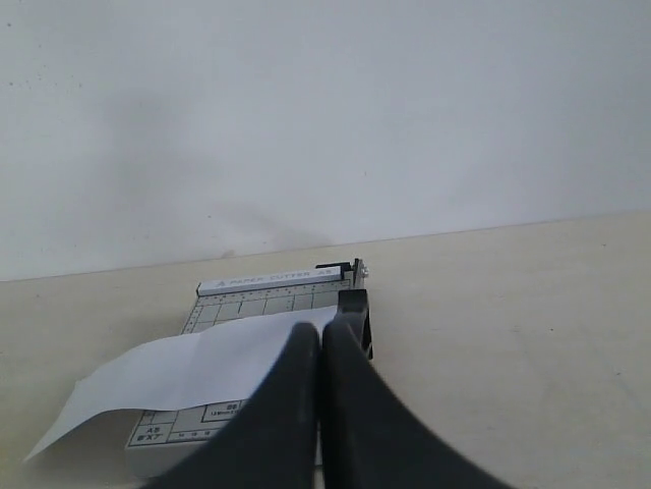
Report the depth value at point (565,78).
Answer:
58.4 cm.
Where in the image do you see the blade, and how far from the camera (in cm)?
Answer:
(353,306), 33.3 cm
